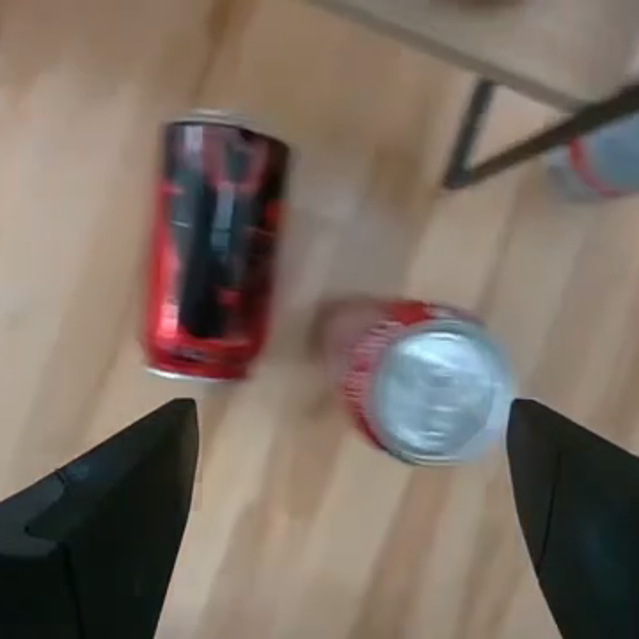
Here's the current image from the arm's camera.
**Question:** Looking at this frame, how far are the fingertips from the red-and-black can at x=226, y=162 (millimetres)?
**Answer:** Close to 169 mm.

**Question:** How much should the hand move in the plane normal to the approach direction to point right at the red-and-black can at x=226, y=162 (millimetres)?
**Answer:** You'd move 39 mm to the left and 37 mm up.

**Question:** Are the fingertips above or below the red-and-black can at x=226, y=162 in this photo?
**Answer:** The fingertips appear below the red-and-black can at x=226, y=162 in the photo.

